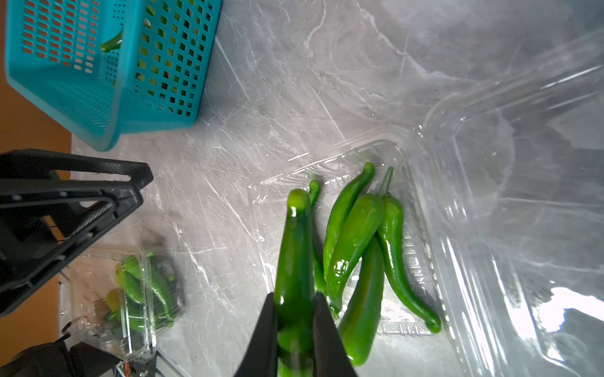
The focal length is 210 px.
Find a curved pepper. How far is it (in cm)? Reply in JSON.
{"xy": [366, 216], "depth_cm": 16.0}
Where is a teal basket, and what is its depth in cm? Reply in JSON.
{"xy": [133, 89], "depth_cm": 19.2}
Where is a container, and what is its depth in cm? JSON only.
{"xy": [498, 182], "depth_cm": 15.1}
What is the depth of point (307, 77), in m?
0.214
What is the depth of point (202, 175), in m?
0.287
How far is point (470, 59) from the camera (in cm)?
15.6
